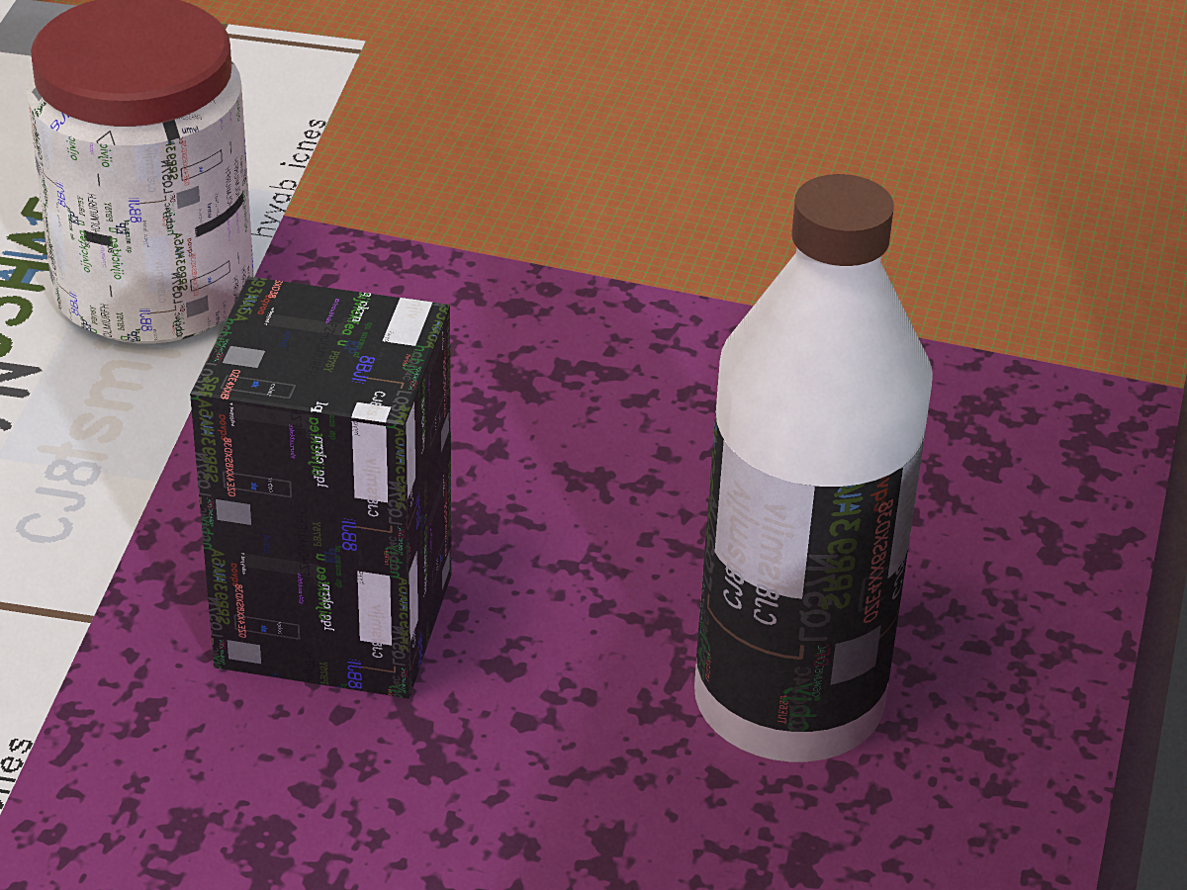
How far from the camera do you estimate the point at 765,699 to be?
890 millimetres

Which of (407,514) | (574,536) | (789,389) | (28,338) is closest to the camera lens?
(789,389)

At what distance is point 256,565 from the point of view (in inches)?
35.23

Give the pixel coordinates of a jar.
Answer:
(140,168)

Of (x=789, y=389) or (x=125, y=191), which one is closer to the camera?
(x=789, y=389)

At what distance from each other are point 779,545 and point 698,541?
0.148 meters

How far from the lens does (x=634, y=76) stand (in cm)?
255.2

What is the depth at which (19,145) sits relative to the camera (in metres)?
1.179

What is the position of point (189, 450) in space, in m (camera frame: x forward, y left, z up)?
(1.023, 0.157, -0.002)

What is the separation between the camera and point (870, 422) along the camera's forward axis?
813 mm

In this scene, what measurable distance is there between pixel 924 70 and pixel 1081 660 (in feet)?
5.555

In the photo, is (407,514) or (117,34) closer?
(407,514)

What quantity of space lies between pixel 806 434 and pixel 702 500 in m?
0.199

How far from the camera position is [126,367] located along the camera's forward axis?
1.060 m

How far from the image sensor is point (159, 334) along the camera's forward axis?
1.063m

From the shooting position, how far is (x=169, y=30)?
1.030 meters

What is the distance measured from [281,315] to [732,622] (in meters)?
0.183

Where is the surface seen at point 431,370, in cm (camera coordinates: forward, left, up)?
(87.6, 5.4, 2.5)
